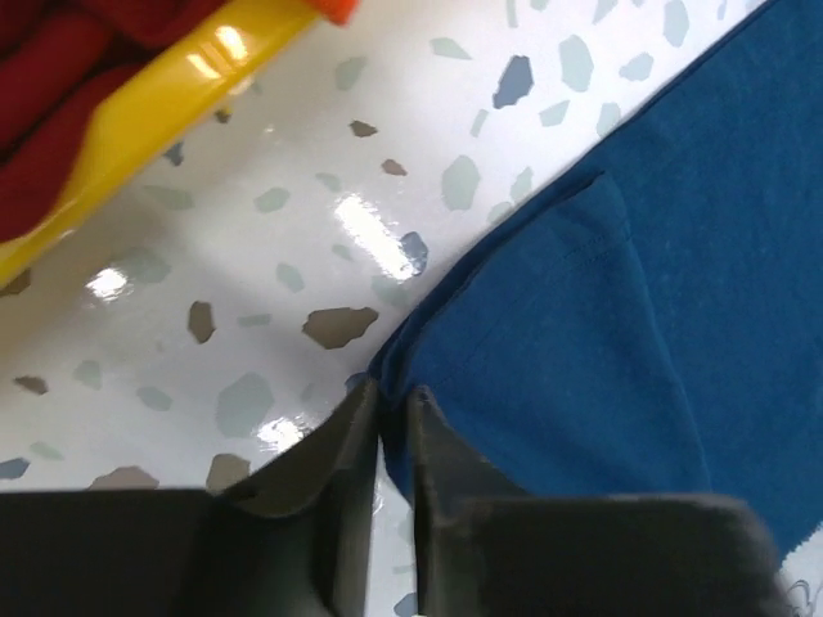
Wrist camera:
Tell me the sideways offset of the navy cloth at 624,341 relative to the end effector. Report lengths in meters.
0.094 meters right

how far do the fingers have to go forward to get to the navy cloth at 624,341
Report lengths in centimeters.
5.0 centimeters

